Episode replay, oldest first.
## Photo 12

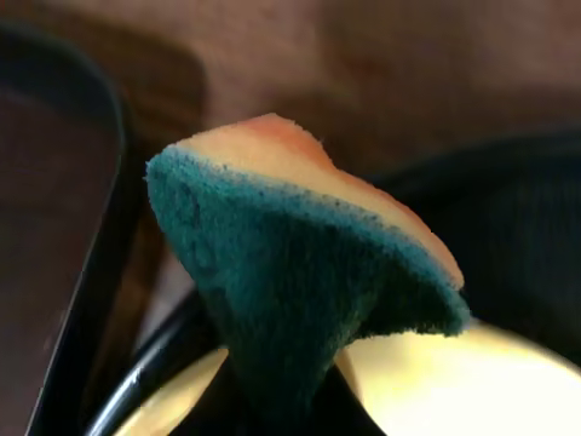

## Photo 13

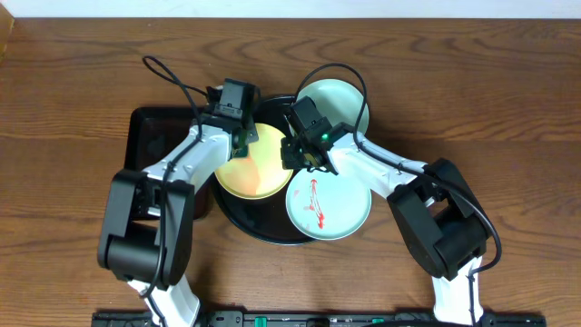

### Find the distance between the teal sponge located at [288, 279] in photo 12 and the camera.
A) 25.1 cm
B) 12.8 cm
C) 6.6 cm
C)

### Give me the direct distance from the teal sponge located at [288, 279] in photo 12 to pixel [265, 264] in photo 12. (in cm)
0.5 cm

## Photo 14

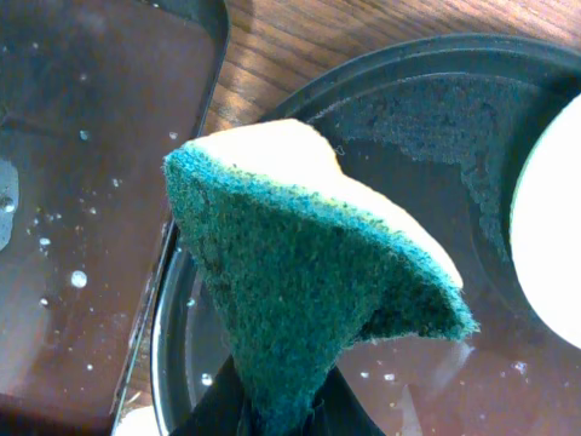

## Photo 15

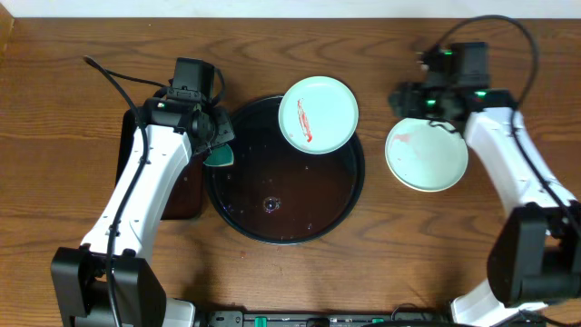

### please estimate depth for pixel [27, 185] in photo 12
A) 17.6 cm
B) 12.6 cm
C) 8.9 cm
B)

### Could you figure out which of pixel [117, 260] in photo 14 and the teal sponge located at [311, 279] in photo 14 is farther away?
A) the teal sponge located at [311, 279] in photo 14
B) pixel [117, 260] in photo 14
B)

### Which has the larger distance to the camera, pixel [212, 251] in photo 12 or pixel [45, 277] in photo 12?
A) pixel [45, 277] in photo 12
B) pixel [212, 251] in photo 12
A)

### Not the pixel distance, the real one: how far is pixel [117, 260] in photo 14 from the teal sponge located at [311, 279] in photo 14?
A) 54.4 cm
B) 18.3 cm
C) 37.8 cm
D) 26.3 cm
B)

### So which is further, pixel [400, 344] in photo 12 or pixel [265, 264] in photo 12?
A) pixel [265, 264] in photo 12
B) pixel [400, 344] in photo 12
B)

